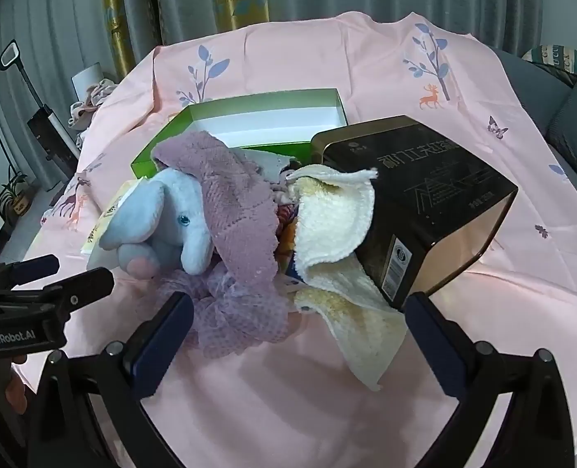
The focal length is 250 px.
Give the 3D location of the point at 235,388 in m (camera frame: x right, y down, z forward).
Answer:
(-0.040, 0.112, 0.157)

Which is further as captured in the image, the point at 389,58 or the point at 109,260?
the point at 389,58

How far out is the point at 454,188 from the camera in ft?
0.458

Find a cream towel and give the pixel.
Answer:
(334,216)

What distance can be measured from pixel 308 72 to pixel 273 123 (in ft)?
0.665

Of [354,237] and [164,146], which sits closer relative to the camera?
[354,237]

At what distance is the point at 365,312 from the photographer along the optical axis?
6.30 inches

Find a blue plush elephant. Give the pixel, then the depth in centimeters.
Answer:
(164,221), 16.4 centimeters

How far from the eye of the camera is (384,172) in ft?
0.521

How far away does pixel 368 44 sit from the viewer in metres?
0.451

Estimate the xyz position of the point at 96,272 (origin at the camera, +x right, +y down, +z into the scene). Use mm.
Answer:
(-118, 25, 121)

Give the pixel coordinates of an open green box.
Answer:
(259, 117)

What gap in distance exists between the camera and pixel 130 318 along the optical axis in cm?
20.4

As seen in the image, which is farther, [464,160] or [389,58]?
[389,58]

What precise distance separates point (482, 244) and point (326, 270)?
0.153 metres

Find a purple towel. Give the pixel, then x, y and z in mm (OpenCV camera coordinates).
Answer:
(235, 208), at (-33, -15, 155)

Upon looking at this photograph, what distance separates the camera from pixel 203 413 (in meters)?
0.143

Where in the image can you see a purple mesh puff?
(239, 315)

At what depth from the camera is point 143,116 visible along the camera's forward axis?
22.34 inches

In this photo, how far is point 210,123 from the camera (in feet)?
1.386

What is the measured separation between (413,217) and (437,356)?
0.268ft

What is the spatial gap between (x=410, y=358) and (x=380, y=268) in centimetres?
7.3
